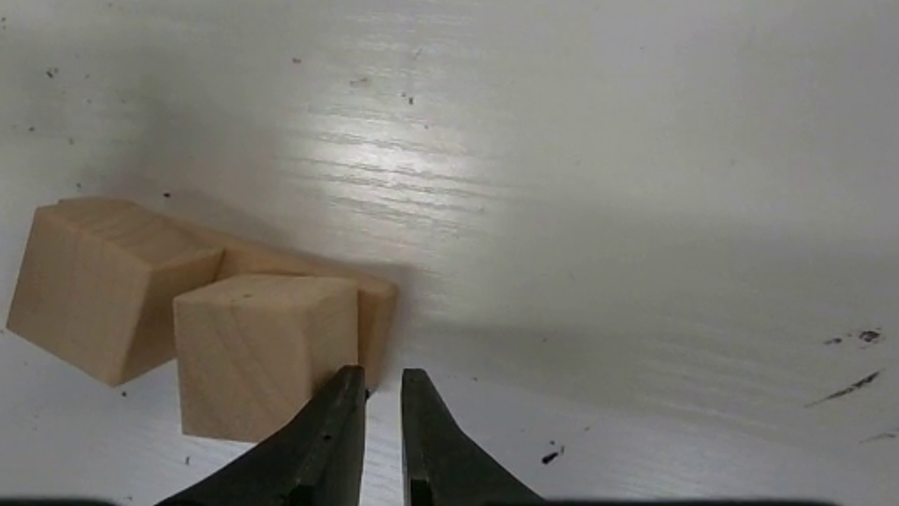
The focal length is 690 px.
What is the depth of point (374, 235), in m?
0.170
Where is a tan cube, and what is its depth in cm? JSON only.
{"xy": [261, 339], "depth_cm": 13.6}
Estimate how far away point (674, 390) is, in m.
0.159
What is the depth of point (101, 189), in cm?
18.7
